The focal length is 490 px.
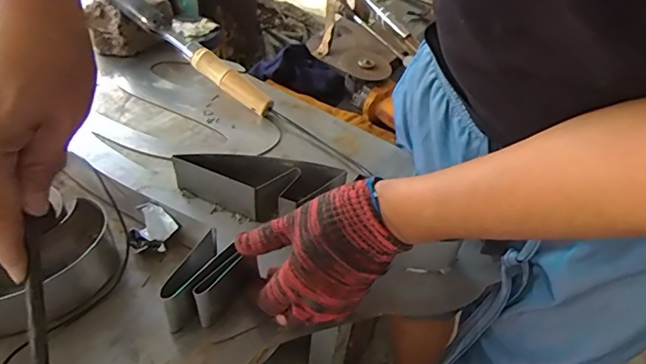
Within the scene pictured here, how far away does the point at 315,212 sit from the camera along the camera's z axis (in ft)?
1.30

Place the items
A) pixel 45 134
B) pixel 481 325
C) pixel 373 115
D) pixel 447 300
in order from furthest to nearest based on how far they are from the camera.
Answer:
pixel 373 115 → pixel 481 325 → pixel 447 300 → pixel 45 134

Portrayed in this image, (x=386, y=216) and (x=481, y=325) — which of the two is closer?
(x=386, y=216)

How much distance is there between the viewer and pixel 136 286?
45.0 cm

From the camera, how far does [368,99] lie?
2.914ft

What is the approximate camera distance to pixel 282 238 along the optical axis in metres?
0.41

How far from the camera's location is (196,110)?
2.098 feet

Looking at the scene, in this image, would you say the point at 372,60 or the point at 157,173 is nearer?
the point at 157,173

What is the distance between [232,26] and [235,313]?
59.27 inches

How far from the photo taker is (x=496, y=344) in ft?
1.73

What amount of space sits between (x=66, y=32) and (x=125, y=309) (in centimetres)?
26.3

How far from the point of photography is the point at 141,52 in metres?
0.71

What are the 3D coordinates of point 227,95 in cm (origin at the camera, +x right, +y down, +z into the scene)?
(-12.8, -11.6, 66.1)

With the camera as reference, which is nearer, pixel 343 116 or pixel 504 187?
pixel 504 187

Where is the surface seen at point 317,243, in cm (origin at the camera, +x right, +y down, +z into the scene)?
(-0.4, 4.8, 38.0)

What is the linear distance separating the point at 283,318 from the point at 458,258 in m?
0.19

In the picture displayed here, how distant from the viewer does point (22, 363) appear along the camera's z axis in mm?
384

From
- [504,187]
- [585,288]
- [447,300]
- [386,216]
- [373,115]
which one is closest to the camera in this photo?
[504,187]

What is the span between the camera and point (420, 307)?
474 mm

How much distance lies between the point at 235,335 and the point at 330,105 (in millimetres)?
601

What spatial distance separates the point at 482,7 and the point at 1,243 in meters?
0.31

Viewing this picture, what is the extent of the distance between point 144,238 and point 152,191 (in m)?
0.08

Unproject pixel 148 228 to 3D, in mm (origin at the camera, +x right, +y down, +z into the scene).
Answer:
(-169, 45, 474)
